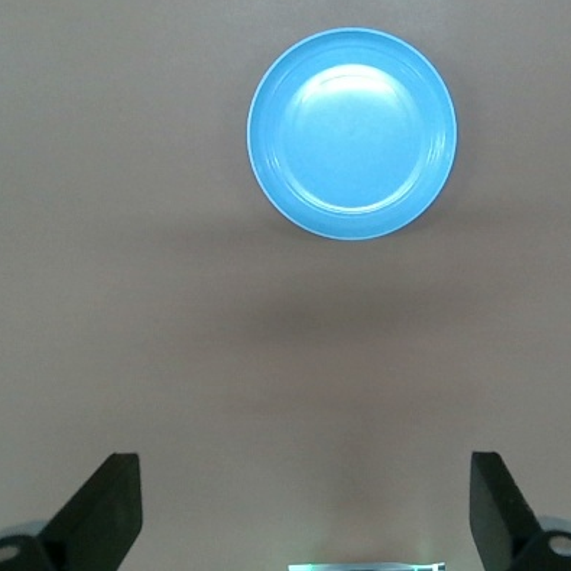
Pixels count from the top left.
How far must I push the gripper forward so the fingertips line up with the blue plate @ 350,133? 39.1 centimeters.
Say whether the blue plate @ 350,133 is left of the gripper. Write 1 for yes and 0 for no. 0
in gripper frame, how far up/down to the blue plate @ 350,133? 14.4 centimeters up.
